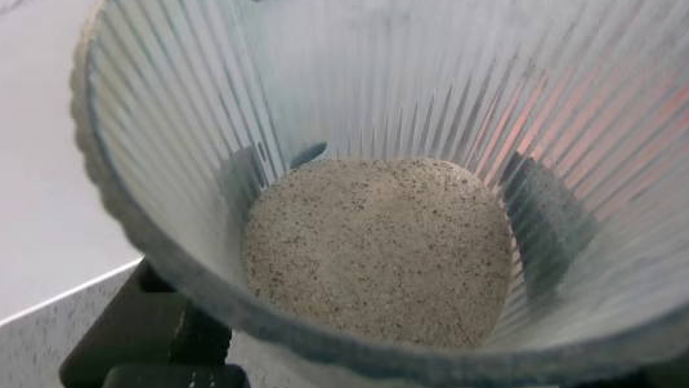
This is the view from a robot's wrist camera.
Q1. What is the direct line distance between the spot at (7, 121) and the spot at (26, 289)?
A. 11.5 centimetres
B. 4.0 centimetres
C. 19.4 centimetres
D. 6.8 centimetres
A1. C

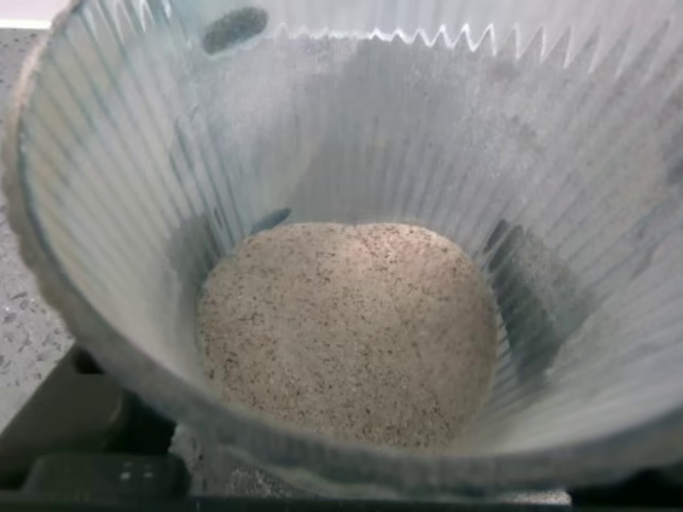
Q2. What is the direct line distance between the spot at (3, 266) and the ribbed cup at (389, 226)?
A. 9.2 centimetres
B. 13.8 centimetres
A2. B

